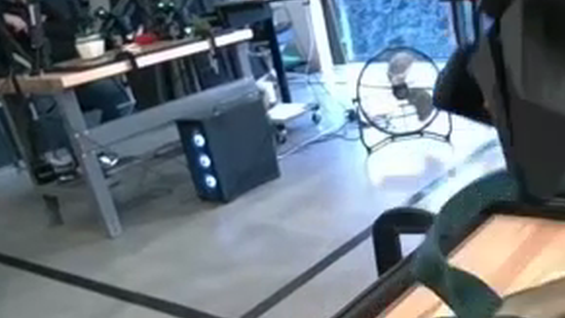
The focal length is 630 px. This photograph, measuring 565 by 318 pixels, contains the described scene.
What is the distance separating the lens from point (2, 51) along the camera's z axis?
11.775ft

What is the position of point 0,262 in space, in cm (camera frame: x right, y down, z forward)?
(-138.0, 53.4, 348.2)

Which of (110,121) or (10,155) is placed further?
(10,155)

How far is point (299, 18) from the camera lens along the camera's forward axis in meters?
5.440

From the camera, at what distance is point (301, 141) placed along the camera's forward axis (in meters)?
4.447

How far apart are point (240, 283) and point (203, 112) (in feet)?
4.092

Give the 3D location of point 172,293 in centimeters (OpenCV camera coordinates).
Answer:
(-43.5, 54.9, 266.5)

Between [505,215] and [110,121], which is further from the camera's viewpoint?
[110,121]

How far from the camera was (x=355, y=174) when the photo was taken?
3.623 metres

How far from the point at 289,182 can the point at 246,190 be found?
0.796 ft

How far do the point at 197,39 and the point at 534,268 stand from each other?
324.3 centimetres

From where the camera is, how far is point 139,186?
4.279 metres

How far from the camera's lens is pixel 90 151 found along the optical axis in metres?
3.338

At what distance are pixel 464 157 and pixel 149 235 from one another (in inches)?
68.41

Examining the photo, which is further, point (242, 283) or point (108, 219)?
point (108, 219)

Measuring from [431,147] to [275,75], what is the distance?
53.19 inches

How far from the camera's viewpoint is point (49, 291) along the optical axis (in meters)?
2.970

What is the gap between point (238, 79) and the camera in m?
3.976

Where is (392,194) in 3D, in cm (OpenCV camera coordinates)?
(56.2, 17.6, 319.9)

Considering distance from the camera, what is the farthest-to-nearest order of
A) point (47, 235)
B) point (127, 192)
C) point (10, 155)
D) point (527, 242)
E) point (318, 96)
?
point (318, 96) > point (10, 155) > point (127, 192) > point (47, 235) > point (527, 242)

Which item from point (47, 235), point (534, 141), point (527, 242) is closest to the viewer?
point (534, 141)

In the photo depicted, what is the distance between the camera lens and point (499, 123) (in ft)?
0.812

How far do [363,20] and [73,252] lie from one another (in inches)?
119.46
